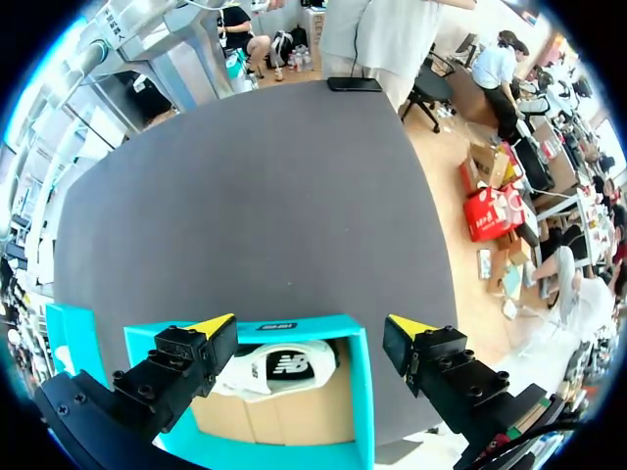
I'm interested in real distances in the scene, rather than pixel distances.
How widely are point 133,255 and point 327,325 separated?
1.650ft

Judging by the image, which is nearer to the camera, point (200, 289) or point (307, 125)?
point (200, 289)

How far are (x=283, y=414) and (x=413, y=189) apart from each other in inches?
21.14

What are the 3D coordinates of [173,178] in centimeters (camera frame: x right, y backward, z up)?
(-35.7, -43.4, 15.8)

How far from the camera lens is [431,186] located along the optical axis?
1.241 metres

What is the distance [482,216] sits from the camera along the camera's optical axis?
3.208ft

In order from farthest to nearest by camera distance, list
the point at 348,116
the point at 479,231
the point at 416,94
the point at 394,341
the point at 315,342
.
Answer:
1. the point at 416,94
2. the point at 479,231
3. the point at 348,116
4. the point at 315,342
5. the point at 394,341

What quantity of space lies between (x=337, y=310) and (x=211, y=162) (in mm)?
438

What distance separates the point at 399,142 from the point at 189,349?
1.757ft

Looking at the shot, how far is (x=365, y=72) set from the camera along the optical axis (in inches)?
19.35

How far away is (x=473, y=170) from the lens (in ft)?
3.447

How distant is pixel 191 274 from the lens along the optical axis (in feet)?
1.219

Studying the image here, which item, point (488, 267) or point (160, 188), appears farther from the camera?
point (488, 267)

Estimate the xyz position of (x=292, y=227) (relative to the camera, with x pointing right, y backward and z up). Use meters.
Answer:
(-0.037, -0.389, 0.023)

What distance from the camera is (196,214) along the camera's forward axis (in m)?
0.404

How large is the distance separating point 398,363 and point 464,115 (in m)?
2.386

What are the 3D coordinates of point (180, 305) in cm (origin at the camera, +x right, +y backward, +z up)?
(-27.5, -35.6, -13.9)

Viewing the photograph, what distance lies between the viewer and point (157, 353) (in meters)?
0.057

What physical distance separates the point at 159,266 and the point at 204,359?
17.02 inches

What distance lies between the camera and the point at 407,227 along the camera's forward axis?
1.254 ft

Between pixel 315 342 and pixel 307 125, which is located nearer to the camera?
pixel 315 342

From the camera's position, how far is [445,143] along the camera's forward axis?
52.55 inches

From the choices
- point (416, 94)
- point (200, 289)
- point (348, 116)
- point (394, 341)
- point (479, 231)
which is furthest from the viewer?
point (416, 94)
